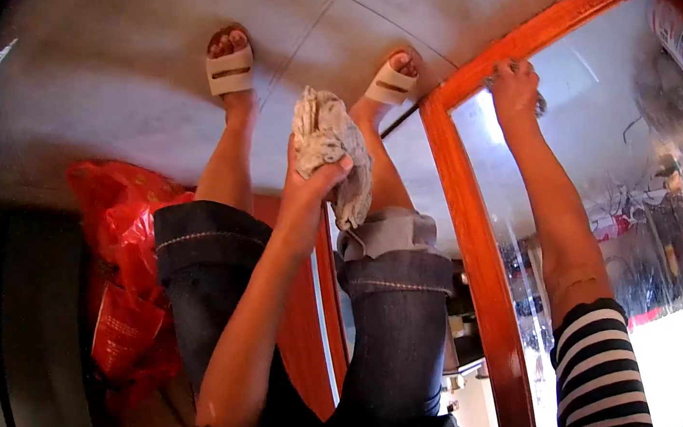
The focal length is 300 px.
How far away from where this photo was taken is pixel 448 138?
54.9 centimetres

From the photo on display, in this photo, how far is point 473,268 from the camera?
18.23 inches

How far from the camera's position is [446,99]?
56.4 cm

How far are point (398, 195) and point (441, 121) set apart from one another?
215 mm

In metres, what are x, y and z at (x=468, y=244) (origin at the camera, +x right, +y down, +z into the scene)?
(0.220, 0.052, 0.482)

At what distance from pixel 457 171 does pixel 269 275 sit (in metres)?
0.402

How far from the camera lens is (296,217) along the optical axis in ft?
0.903

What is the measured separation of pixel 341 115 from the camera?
0.892 ft

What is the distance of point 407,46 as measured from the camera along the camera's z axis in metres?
0.493

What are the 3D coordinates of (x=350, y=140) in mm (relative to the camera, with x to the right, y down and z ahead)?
(7, -71, 286)

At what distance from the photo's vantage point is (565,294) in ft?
0.692

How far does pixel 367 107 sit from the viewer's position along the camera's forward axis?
0.565 meters

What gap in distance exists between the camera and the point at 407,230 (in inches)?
14.77

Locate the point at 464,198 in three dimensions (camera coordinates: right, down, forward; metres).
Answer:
(0.220, -0.030, 0.501)
